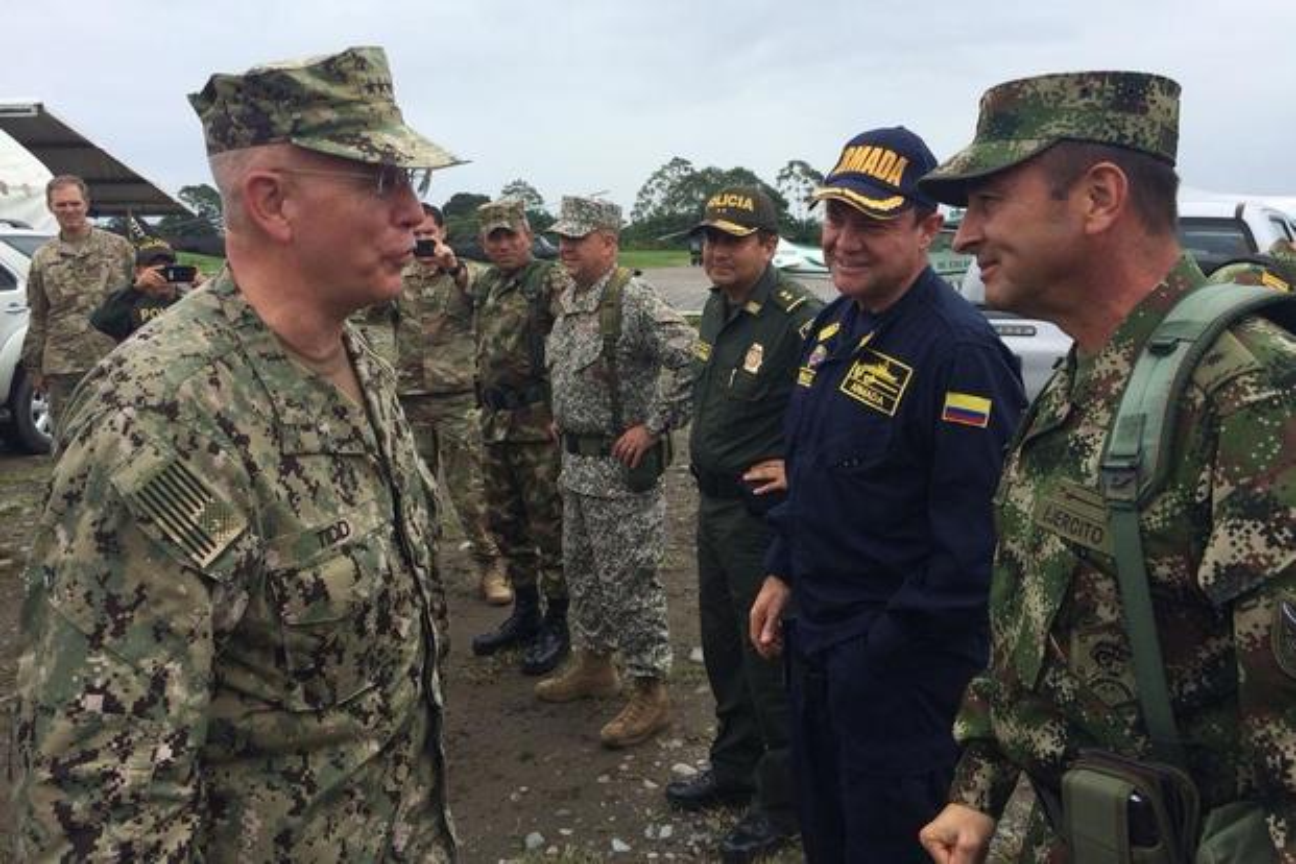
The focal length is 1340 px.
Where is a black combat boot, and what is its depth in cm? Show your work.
Position in the image: (549, 639)
Opposite edges: (535, 673), (564, 597)
Span in the image = sqrt((564 - 535)**2 + (673 - 597)**2) = 81 px
Physical span ~ 25.2 cm
Depth = focal length * physical span / span in the image = 1340 * 25.2 / 81 = 416.9 cm
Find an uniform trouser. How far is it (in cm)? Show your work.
Position in the image: (739, 662)
Opposite edges: (718, 499), (773, 817)
Span in the image = sqrt((773 - 718)**2 + (817 - 499)**2) = 323 px
Physical span ~ 78.5 cm
Depth = focal length * physical span / span in the image = 1340 * 78.5 / 323 = 325.7 cm
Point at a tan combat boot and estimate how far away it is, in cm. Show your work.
Position in the image: (581, 679)
Opposite edges: (537, 691), (614, 670)
Span in the image = sqrt((614 - 537)**2 + (691 - 670)**2) = 80 px
Physical span ~ 23.4 cm
Depth = focal length * physical span / span in the image = 1340 * 23.4 / 80 = 391.9 cm
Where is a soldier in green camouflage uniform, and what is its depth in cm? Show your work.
Position in the image: (616, 466)
Opposite edges: (608, 203), (620, 746)
Span in the image = sqrt((620 - 608)**2 + (746 - 203)**2) = 543 px
Physical span ~ 150.6 cm
Depth = focal length * physical span / span in the image = 1340 * 150.6 / 543 = 371.6 cm
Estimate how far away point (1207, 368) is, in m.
1.84
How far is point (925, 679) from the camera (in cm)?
251.6
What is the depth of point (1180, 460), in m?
1.84
